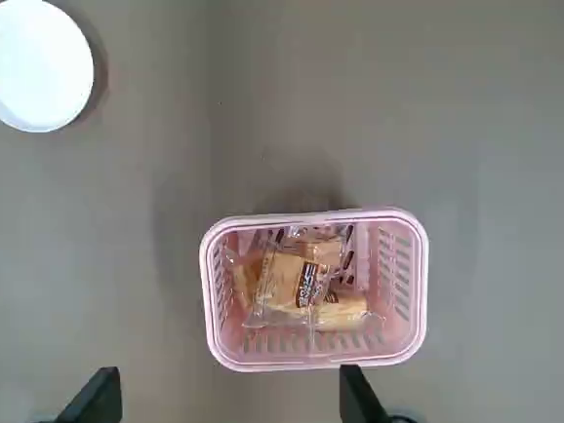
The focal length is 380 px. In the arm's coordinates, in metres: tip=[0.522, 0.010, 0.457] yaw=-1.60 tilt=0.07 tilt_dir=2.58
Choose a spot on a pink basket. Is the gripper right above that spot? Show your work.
Pink basket: pixel (387, 267)
Going straight down, the gripper lands at: (259, 220)
Offset right in the image: about 0.185 m
Offset up in the image: about -0.059 m
Image right, in the arm's axes = (cos(yaw), sin(yaw)) = (cos(-1.60), sin(-1.60)) = (-0.029, -1.000)
Image up, in the arm's axes = (-sin(yaw), cos(yaw)) = (1.000, -0.029)
Move = offset right * image right + offset up * image up = 0.185 * (-0.029, -1.000) + (-0.059) * (1.000, -0.029) = (-0.064, -0.183) m
Goal = tip + move = (0.522, 0.010) + (-0.064, -0.183) = (0.458, -0.173) m
Length of the move = sqrt((-0.064)^2 + (-0.183)^2) = 0.194 m
Lined up (within 0.02 m)? 0.194 >= 0.02, so no
